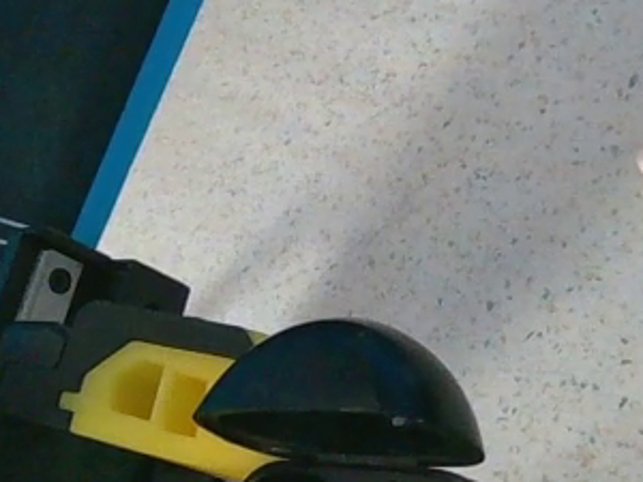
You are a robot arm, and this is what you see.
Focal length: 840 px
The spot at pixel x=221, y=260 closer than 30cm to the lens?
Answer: no
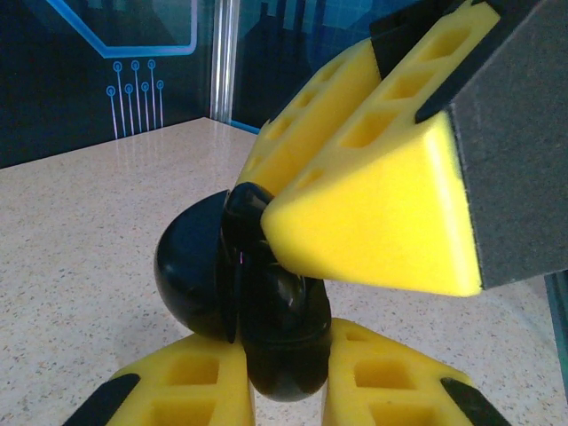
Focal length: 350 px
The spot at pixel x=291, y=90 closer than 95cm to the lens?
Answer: yes
